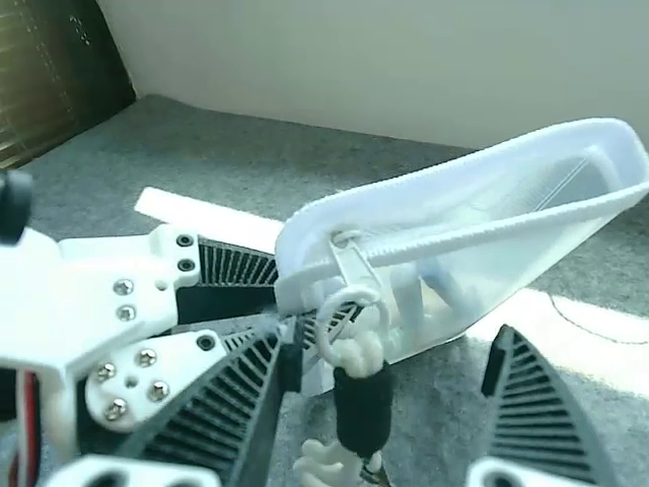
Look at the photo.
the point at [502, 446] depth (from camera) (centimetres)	8.2
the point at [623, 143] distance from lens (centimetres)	16.8
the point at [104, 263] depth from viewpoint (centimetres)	14.7
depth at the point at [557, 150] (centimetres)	17.1
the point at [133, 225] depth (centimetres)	48.4
